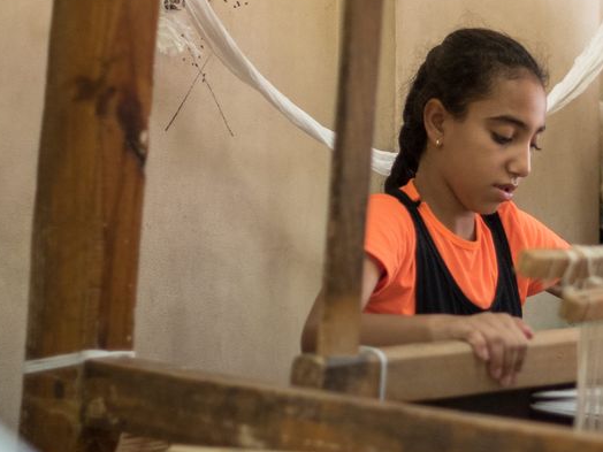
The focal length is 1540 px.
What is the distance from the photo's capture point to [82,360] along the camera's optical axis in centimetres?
244

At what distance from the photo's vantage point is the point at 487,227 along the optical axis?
354cm

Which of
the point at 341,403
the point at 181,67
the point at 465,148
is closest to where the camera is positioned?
the point at 341,403

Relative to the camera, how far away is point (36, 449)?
2439 mm

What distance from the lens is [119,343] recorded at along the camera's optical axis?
2483mm

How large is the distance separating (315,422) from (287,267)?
2.17 metres

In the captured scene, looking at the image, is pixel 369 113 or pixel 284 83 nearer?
pixel 369 113

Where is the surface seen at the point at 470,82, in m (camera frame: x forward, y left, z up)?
(3.29, -0.36, 0.31)

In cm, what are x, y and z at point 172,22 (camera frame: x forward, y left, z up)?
(362, 30, 47)

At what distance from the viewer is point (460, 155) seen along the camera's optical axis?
10.8 ft

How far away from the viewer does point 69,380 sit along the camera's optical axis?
2.44 m

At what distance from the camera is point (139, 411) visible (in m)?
2.35

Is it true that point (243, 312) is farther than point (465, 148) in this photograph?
Yes

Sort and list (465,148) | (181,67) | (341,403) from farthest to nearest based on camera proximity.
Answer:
(181,67) > (465,148) > (341,403)

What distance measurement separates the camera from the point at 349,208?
219 centimetres

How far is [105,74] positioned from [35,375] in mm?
477

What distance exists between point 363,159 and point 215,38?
4.59ft

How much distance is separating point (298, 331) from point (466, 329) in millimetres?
1810

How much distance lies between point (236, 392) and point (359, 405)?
0.74ft

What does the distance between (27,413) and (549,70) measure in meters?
2.66

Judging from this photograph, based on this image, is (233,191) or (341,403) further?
(233,191)

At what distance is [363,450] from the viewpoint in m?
2.05

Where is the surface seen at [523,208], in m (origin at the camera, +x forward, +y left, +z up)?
(4.71, -0.68, 0.05)
